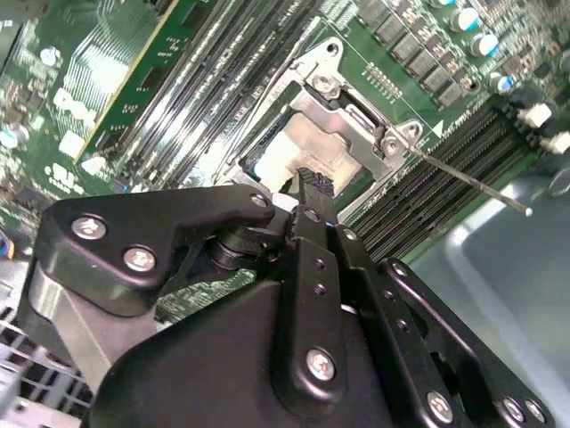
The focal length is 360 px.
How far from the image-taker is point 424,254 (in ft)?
0.688

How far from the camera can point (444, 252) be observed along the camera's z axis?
200mm

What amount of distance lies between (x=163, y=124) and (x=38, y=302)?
116mm

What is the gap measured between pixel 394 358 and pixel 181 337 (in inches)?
1.73

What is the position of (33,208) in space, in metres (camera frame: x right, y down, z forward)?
(-0.137, -0.002, 0.192)

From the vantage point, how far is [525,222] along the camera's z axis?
6.87 inches

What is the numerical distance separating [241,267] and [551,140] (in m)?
0.156

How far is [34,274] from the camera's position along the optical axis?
6.8cm

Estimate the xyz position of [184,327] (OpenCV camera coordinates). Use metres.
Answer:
(-0.018, 0.021, 0.065)

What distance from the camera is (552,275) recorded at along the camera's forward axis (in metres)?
0.149

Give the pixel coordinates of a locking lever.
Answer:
[471,183]

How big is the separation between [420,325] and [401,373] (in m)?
0.040

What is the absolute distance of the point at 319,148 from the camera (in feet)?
0.559

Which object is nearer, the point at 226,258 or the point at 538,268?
the point at 226,258

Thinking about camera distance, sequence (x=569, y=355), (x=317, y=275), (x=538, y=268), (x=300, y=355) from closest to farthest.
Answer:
1. (x=300, y=355)
2. (x=317, y=275)
3. (x=569, y=355)
4. (x=538, y=268)

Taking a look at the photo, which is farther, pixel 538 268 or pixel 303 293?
pixel 538 268

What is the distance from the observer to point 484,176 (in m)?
0.184

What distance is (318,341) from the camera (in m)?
0.067
